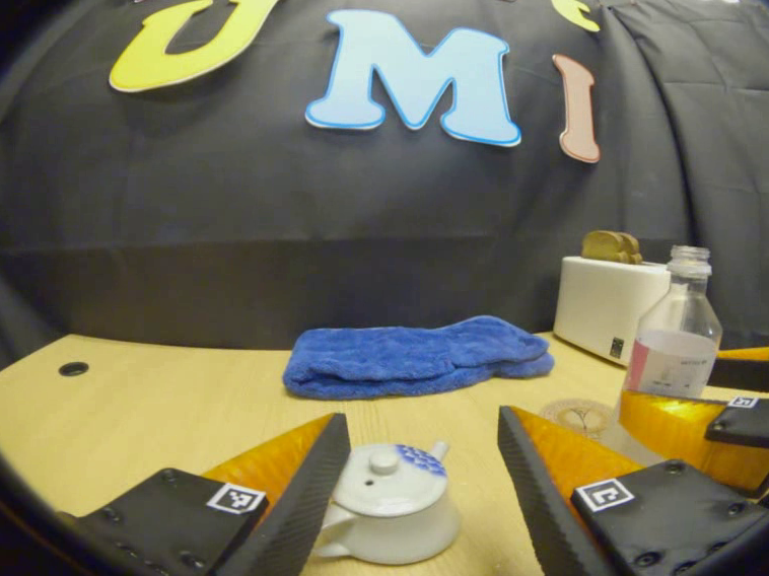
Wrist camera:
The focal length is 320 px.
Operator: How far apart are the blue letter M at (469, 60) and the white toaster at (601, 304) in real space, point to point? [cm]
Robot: 57.1 centimeters
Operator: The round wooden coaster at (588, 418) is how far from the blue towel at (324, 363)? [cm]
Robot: 30.4 centimeters
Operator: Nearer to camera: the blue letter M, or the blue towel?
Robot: The blue towel
